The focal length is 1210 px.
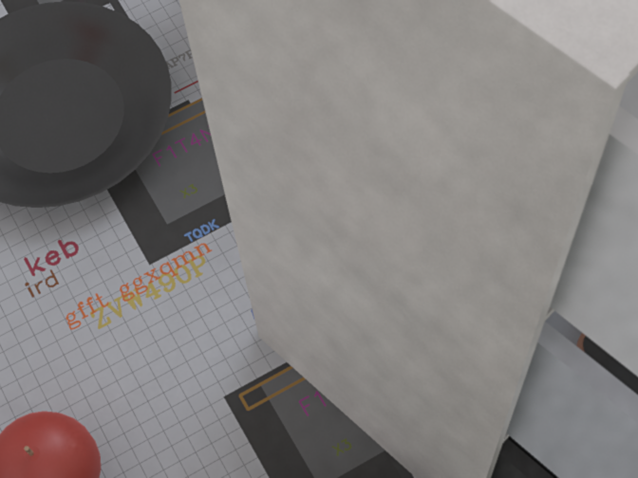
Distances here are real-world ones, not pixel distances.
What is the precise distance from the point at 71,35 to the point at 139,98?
2.71 inches

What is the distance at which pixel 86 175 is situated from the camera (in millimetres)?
758

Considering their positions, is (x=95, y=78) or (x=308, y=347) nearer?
(x=308, y=347)

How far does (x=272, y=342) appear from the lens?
0.70 metres

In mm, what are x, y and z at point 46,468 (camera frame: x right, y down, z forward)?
(-142, 120, 632)

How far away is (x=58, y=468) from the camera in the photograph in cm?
63.4

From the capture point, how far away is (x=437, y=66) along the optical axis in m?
0.32

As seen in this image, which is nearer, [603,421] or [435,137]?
[435,137]

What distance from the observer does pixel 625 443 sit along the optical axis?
440mm

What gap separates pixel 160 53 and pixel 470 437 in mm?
359

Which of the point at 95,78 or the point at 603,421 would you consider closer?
the point at 603,421

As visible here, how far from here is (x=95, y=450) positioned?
2.153ft

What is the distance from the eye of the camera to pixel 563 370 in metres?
0.43

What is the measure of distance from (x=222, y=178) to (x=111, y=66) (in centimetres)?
28.8

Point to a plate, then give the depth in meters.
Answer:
[51,104], 0.789 meters

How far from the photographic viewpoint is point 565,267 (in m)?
0.37

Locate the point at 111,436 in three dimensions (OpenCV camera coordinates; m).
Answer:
(-0.119, 0.114, 0.695)

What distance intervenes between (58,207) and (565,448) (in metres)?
0.39
